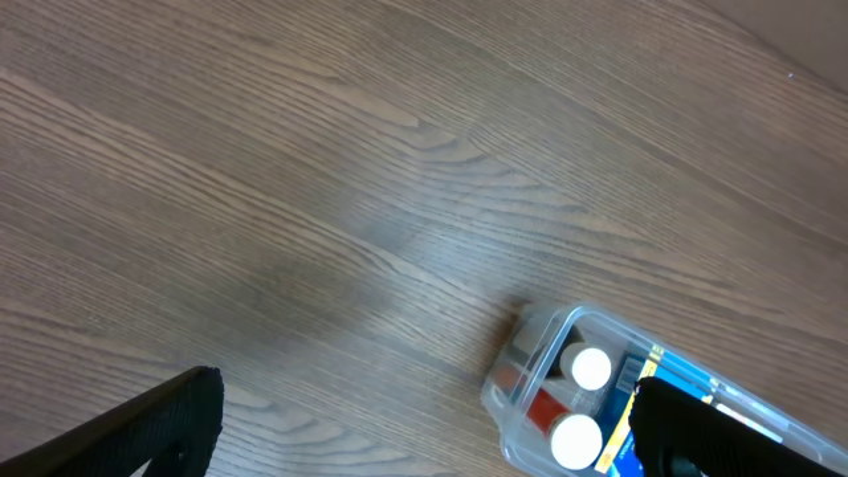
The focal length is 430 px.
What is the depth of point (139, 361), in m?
0.354
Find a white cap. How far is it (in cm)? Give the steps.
Location: (575, 432)
Edge pixels: (552, 453), (599, 430)
Span in the image = √((599 − 552)² + (453 − 430)²) = 52 px
Real span ≈ 3.4 cm
Depth = focal length × real span / span in the image = 430 × 3.4 / 52 = 28.1 cm
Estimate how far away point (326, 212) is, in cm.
38.1
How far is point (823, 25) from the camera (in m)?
0.474
